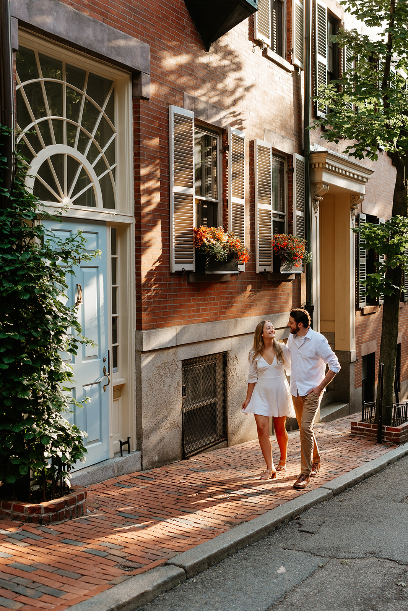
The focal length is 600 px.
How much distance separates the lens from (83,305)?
6395 mm

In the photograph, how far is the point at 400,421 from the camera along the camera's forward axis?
9.98 meters

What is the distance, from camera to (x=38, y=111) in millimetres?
5984

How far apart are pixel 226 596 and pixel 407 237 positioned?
6.99 metres

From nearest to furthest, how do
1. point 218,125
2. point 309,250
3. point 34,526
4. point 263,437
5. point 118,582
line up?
point 118,582
point 34,526
point 263,437
point 218,125
point 309,250

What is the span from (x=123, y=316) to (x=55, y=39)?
303 centimetres

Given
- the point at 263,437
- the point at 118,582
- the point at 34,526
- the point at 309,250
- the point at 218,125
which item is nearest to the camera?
the point at 118,582

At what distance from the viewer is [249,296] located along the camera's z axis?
32.1 ft

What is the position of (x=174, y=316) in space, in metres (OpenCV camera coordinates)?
(-0.37, 0.14, 7.77)

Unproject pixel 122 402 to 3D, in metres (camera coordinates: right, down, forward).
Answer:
(-0.97, 1.16, 7.18)

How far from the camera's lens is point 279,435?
7.32 meters

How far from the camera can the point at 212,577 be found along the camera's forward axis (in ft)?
14.9

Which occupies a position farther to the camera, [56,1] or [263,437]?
[263,437]

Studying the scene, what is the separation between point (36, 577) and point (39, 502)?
1.11 meters

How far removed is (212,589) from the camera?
14.3ft

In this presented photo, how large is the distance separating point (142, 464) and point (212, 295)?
266cm

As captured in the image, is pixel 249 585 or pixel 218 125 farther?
pixel 218 125

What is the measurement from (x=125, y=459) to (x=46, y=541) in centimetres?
216

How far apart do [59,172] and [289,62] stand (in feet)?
21.4

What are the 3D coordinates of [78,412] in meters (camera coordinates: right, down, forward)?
(-1.32, 1.13, 6.38)

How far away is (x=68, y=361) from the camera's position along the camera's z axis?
6250mm

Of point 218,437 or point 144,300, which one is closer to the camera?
point 144,300

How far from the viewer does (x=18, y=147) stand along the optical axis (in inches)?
224
